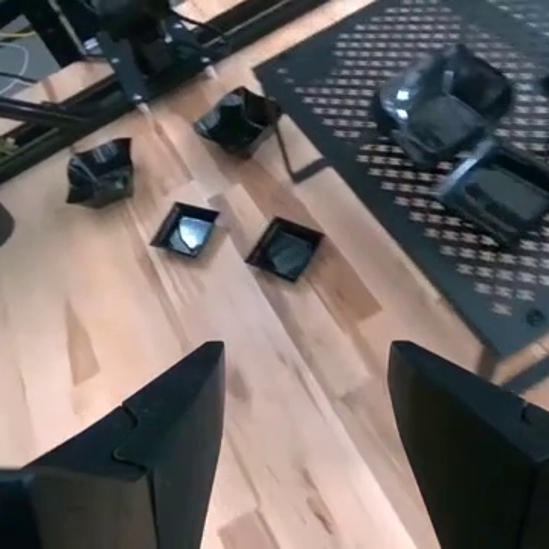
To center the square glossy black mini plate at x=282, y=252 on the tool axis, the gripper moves 0.2 in right and 4.0 in down.
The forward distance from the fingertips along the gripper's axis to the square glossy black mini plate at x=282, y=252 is 15.2 in.
